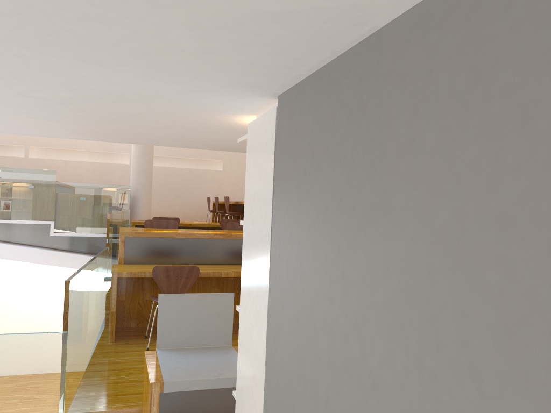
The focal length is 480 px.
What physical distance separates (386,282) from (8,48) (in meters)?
0.98

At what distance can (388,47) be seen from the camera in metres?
0.85

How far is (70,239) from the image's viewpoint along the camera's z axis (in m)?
7.51

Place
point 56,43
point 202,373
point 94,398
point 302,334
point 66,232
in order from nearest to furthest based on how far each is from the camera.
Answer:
1. point 56,43
2. point 302,334
3. point 202,373
4. point 94,398
5. point 66,232

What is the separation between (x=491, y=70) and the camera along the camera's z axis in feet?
1.99

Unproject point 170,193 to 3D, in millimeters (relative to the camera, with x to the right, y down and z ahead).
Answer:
(-2501, -315, 11405)

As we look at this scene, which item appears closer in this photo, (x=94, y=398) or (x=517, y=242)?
(x=517, y=242)

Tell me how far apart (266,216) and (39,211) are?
6.61 meters

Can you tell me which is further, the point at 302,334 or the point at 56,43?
the point at 302,334

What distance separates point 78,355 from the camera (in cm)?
302

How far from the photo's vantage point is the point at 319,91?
3.74 feet

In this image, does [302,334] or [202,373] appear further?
[202,373]

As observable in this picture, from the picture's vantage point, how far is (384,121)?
2.79 feet

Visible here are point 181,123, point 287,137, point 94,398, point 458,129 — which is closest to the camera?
point 458,129

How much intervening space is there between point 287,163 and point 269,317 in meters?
0.47

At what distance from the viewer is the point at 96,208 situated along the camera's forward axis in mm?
7421

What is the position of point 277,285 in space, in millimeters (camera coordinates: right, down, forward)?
(5, 228, 1377)

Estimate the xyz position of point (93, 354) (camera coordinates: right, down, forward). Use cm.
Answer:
(-142, 116, 373)

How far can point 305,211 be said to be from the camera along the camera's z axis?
3.91 feet

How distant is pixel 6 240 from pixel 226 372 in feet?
19.8

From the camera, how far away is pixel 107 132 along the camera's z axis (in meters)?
2.37

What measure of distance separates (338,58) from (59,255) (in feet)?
23.3

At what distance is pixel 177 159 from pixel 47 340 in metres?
9.38
